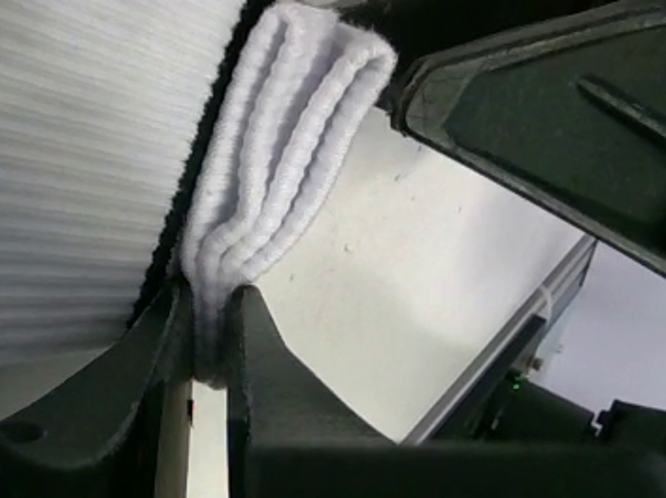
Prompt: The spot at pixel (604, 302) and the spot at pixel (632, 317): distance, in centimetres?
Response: ~2.8 centimetres.

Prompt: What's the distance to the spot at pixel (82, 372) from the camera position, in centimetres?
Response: ~9.3 centimetres.

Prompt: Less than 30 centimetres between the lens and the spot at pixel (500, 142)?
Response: Yes.

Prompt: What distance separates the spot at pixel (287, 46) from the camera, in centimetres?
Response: ~13.5 centimetres.

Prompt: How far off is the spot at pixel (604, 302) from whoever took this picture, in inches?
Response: ~30.0 inches.

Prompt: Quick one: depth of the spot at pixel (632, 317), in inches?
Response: ~29.7 inches.

